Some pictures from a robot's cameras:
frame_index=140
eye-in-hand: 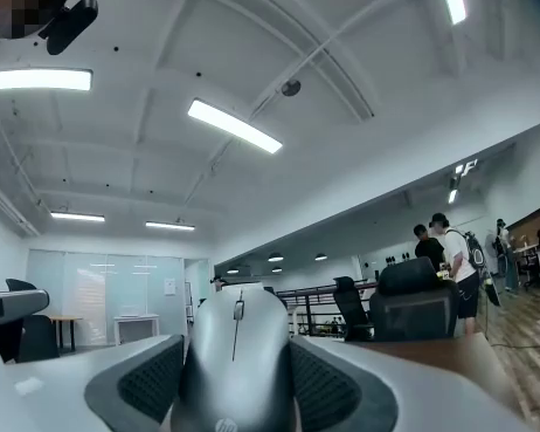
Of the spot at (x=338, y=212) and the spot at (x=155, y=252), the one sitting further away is the spot at (x=155, y=252).
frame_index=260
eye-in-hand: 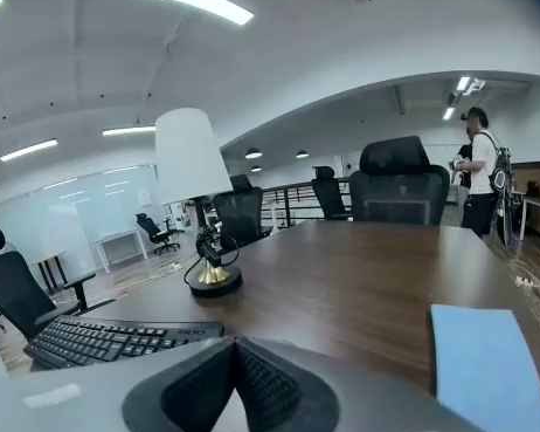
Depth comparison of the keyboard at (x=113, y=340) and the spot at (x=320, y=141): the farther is the spot at (x=320, y=141).
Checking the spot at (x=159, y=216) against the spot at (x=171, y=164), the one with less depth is the spot at (x=171, y=164).
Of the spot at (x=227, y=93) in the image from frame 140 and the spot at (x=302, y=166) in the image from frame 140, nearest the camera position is the spot at (x=227, y=93) in the image from frame 140.
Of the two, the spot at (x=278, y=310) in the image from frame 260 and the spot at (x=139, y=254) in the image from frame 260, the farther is the spot at (x=139, y=254) in the image from frame 260.
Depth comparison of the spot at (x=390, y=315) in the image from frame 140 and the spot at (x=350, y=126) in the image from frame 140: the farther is the spot at (x=350, y=126) in the image from frame 140.
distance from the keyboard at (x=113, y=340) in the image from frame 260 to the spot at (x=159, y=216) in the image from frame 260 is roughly 5.26 m
